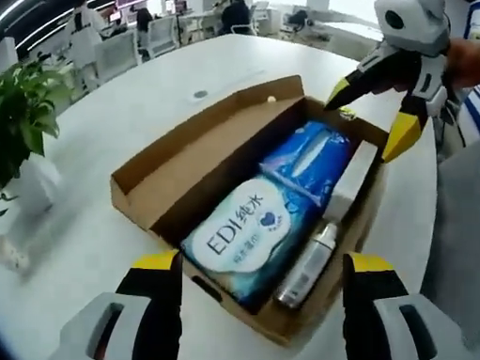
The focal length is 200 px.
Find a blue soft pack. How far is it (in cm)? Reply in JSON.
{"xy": [242, 246], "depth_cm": 17.6}
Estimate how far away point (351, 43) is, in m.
1.869
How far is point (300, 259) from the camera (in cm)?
19.9
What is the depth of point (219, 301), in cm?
12.6
